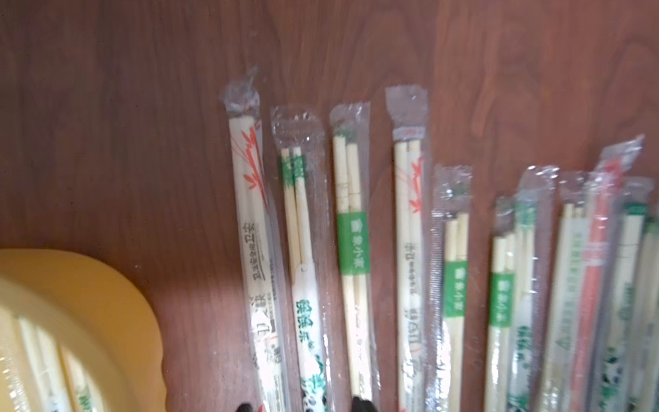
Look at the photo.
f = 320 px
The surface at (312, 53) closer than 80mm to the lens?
No
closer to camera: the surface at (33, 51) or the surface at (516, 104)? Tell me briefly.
The surface at (33, 51), I think.
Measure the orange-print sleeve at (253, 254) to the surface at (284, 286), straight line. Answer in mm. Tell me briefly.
Around 20mm, point to point.
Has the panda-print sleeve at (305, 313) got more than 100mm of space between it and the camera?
Yes
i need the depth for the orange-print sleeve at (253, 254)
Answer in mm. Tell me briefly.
The orange-print sleeve at (253, 254) sits about 140mm away.
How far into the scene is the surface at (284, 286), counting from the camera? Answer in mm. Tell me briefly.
About 146mm.
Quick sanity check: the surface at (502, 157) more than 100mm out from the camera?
Yes
